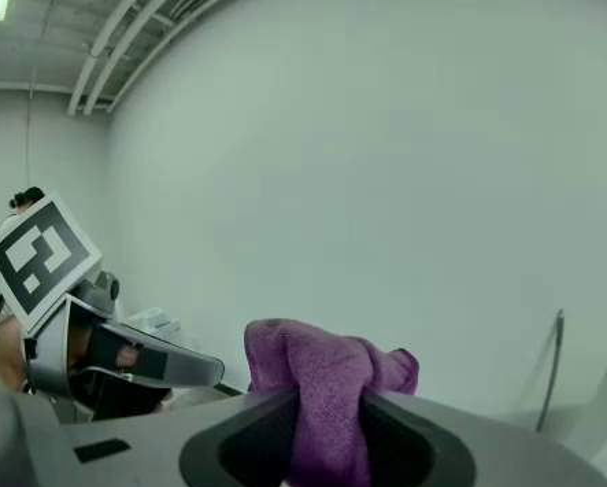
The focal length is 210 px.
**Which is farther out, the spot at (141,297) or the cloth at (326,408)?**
the spot at (141,297)

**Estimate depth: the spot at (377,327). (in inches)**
26.7 in

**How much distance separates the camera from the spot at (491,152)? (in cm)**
47.0 cm

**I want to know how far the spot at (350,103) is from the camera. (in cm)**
67.2 cm

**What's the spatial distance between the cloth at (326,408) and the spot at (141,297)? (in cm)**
217.3 cm

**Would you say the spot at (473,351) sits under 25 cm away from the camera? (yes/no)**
no

